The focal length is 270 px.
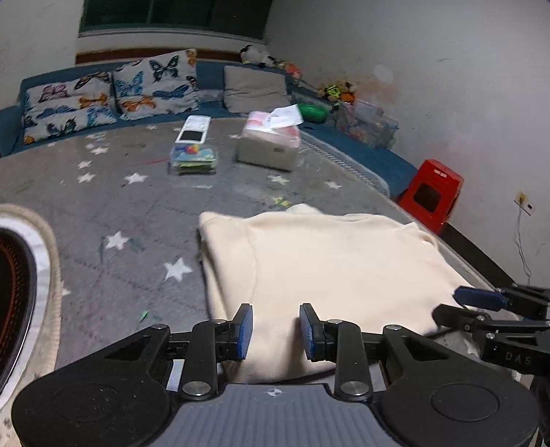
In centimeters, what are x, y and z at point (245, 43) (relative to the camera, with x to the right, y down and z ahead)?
(-31.3, -195.5, 244.1)

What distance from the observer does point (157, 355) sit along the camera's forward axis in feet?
0.235

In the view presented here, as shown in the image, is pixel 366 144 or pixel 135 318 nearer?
pixel 135 318

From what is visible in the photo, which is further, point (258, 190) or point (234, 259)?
point (258, 190)

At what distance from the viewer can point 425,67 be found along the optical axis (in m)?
1.560

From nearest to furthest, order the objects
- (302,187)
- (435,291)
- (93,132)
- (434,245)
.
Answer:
(435,291) → (434,245) → (302,187) → (93,132)

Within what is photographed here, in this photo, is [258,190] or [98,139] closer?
[258,190]

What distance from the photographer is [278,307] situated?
16.7cm

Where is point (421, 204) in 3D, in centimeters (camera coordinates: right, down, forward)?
(94.8, -13.5, 157.4)

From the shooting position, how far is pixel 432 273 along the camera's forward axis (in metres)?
0.241

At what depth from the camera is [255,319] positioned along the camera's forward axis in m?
0.155

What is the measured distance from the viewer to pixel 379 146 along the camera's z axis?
1912 mm

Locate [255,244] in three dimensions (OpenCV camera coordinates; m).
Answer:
(-0.016, 0.017, 0.221)

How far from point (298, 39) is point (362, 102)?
1.211 meters

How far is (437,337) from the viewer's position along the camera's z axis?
20.6cm

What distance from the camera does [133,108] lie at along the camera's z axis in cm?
146.5

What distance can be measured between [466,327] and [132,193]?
359mm

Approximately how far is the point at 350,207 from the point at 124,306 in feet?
0.991

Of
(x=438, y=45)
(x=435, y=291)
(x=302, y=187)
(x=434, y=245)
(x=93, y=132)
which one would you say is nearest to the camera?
(x=435, y=291)

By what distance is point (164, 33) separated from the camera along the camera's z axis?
1.841 metres

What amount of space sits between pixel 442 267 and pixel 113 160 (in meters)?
0.450

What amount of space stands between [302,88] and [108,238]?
8.111 ft
